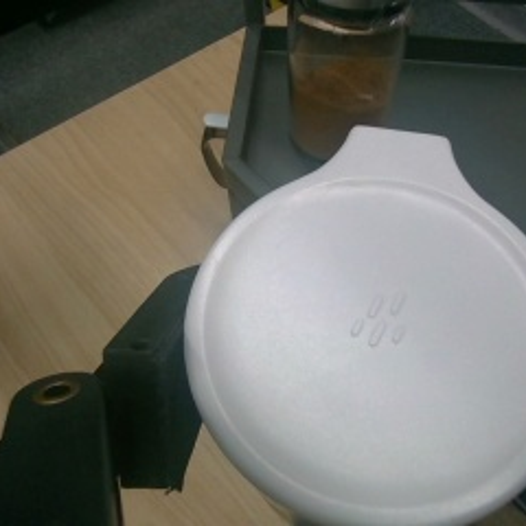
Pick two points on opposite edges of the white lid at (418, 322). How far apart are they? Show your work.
Physical size ≈ 6.4 cm
Edges: (239, 466), (525, 237)
Size in the image = √((525 − 239)² + (466 − 237)²) = 366 px
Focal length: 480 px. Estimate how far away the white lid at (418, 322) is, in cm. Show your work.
Distance from the camera = focal length × physical size / size in the image = 480 × 6.4 / 366 = 8.4 cm
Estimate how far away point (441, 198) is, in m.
0.09
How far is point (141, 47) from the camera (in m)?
1.52
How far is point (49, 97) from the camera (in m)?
1.40
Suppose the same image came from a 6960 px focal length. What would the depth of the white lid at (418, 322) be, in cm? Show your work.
Distance from the camera = focal length × physical size / size in the image = 6960 × 6.4 / 366 = 121.7 cm
